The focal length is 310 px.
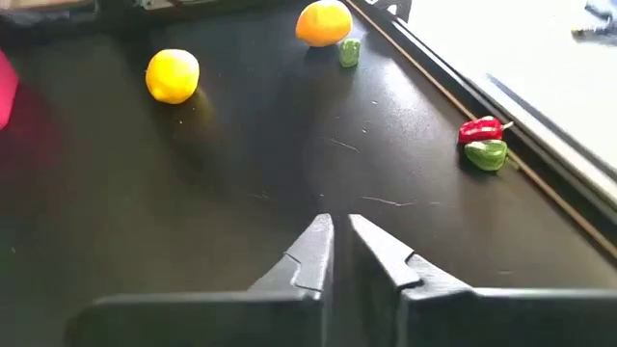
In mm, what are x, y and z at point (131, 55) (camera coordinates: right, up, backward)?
(-247, 161, -420)

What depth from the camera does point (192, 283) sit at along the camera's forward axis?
229 millimetres

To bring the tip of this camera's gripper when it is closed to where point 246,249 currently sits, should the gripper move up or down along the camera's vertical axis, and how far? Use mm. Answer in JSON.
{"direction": "down", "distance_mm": 40}

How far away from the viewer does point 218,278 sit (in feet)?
0.765

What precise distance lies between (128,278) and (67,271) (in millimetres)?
47

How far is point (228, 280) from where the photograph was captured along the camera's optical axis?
9.13 inches

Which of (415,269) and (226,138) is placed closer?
(415,269)

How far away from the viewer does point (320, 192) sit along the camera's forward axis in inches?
11.24

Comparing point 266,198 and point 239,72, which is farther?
point 239,72

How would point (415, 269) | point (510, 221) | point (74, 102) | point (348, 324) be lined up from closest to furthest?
1. point (415, 269)
2. point (348, 324)
3. point (510, 221)
4. point (74, 102)

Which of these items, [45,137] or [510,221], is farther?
[45,137]

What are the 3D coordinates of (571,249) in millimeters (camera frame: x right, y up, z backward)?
(213, -62, -257)

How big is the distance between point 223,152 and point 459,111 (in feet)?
0.886

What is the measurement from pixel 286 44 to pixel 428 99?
21.2 cm

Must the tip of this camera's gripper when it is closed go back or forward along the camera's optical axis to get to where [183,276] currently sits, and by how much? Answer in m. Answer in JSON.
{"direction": "forward", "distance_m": 0.124}

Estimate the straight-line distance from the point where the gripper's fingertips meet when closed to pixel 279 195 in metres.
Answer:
0.178

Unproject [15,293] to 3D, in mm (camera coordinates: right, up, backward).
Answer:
(-213, -85, -221)

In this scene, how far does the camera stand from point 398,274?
0.212 feet

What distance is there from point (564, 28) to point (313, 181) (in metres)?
2.749

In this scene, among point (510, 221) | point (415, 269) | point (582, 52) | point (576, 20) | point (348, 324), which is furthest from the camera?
point (576, 20)

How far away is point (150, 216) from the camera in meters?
0.264

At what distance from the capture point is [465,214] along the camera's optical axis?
276 mm

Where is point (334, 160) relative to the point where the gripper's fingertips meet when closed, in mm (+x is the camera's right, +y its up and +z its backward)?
(9, 33, -201)

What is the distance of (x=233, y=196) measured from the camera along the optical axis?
10.99 inches

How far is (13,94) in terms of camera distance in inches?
14.08

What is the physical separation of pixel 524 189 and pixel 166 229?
325 millimetres

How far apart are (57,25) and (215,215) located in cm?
40.6
